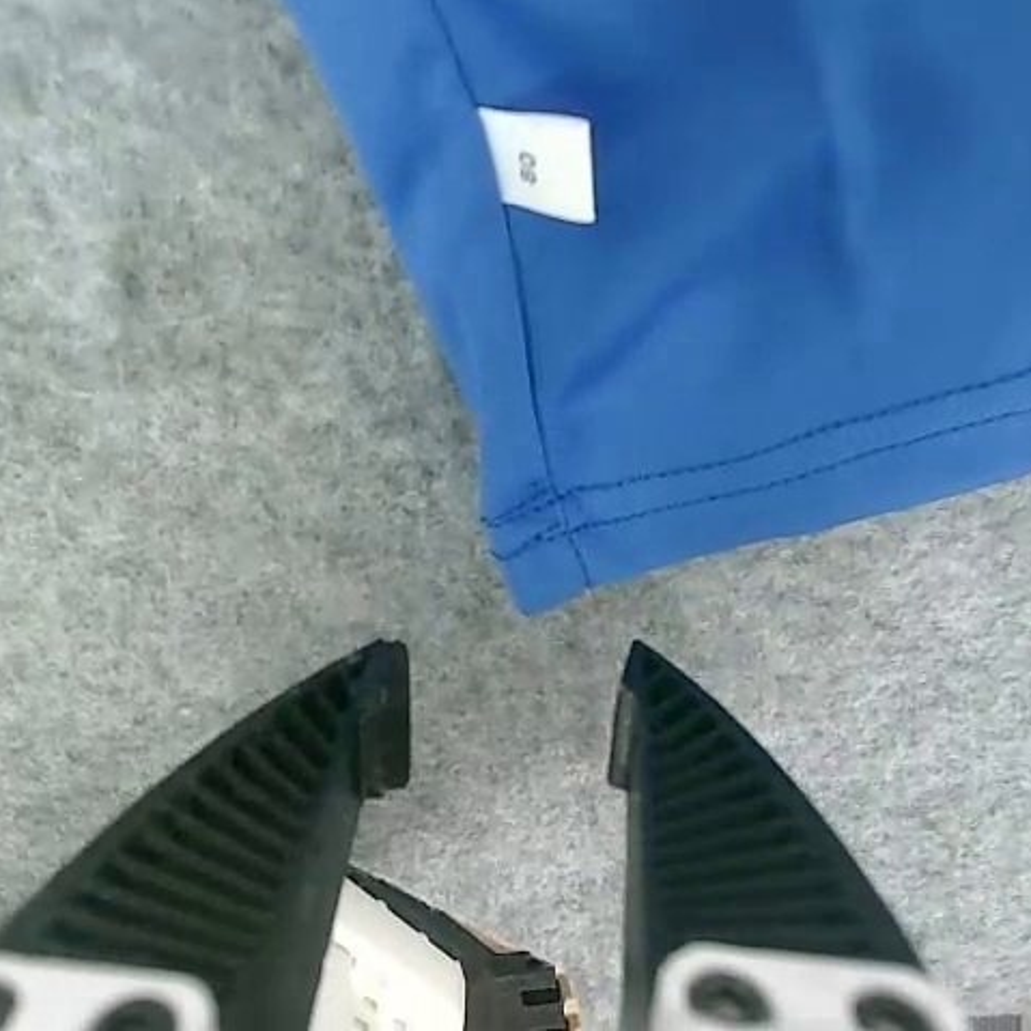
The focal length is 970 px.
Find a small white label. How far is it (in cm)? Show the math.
Location: (543, 164)
Endpoints: (537, 113), (537, 212)
Apparent size = 212 - 113 = 99 px
Physical size ≈ 1.3 cm
Depth = focal length * physical size / apparent size = 970 * 1.3 / 99 = 12.7 cm
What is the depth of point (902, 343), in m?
0.152
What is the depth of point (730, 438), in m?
0.158
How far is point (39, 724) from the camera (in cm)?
22.9
